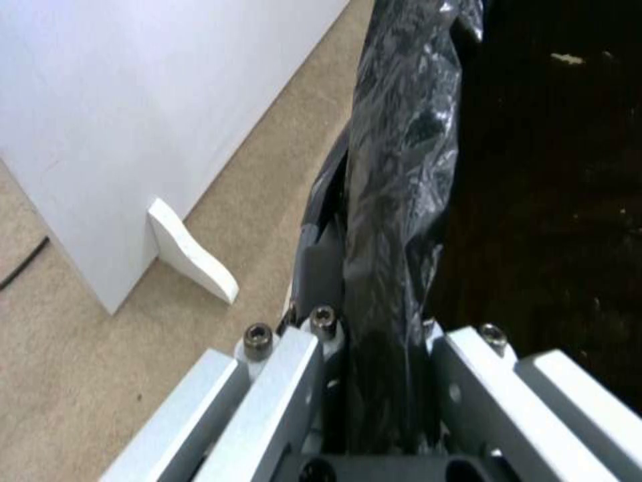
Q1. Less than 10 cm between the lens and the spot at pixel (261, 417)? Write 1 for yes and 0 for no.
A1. 1

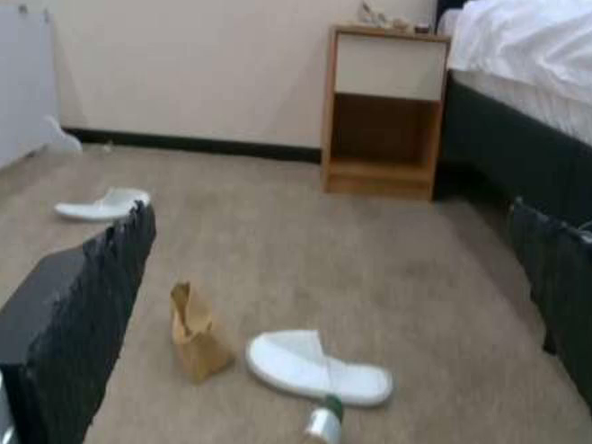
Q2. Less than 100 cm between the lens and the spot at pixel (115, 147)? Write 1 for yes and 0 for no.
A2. 0

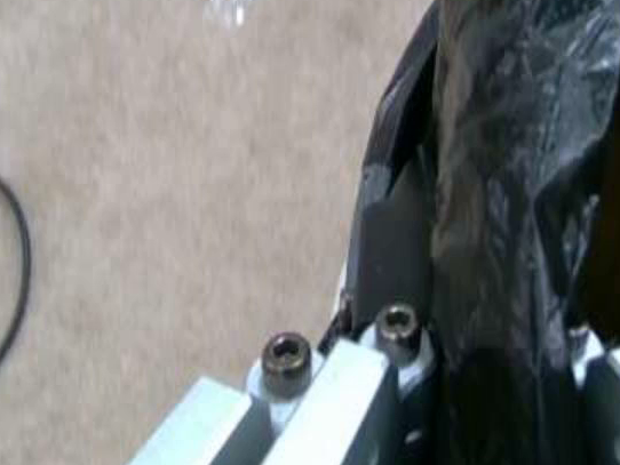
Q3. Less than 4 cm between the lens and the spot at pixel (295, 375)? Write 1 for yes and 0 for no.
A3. 0

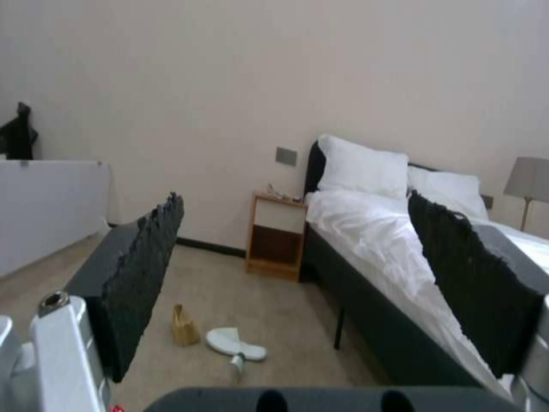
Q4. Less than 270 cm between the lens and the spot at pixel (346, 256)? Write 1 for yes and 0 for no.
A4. 1

